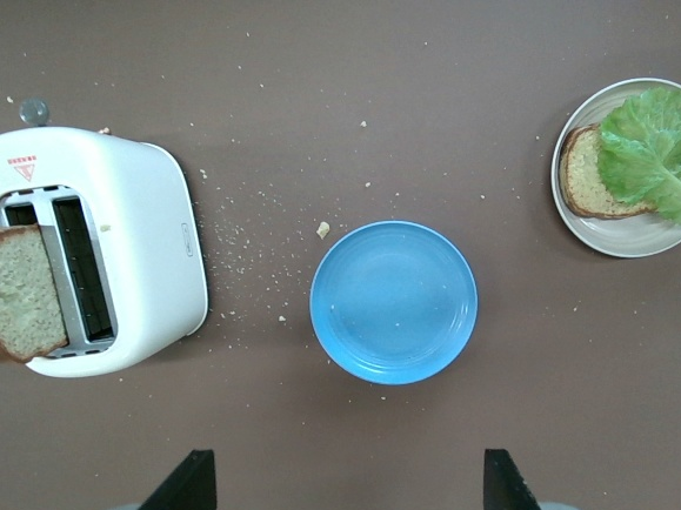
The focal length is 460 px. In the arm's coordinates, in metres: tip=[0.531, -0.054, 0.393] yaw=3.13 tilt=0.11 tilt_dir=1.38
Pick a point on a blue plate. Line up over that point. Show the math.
Blue plate: pixel (393, 290)
Where the gripper would land: (378, 275)
Offset right in the picture: about 0.018 m
Offset up in the picture: about -0.020 m
Picture right, in the arm's axes = (cos(yaw), sin(yaw)) = (cos(3.13), sin(3.13)) = (-1.000, 0.012)
Picture up, in the arm's axes = (-sin(yaw), cos(yaw)) = (-0.012, -1.000)
Move = offset right * picture right + offset up * picture up = 0.018 * (-1.000, 0.012) + (-0.020) * (-0.012, -1.000) = (-0.018, 0.020) m
Target = tip + move = (0.531, -0.054) + (-0.018, 0.020) = (0.513, -0.034) m
Length of the move = sqrt((-0.018)^2 + 0.020^2) = 0.027 m
Lined up already (within 0.02 m)? 0.027 >= 0.02, so no
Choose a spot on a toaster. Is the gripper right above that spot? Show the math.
Toaster: pixel (106, 196)
Where the gripper would land: (378, 275)
Offset right in the picture: about -0.226 m
Offset up in the picture: about 0.097 m
Picture right, in the arm's axes = (cos(yaw), sin(yaw)) = (cos(3.13), sin(3.13)) = (-1.000, 0.012)
Picture up, in the arm's axes = (-sin(yaw), cos(yaw)) = (-0.012, -1.000)
Move = offset right * picture right + offset up * picture up = -0.226 * (-1.000, 0.012) + 0.097 * (-0.012, -1.000) = (0.225, -0.100) m
Target = tip + move = (0.531, -0.054) + (0.225, -0.100) = (0.756, -0.154) m
Length of the move = sqrt(0.225^2 + (-0.100)^2) = 0.246 m
Lined up (within 0.02 m)? 0.246 >= 0.02, so no
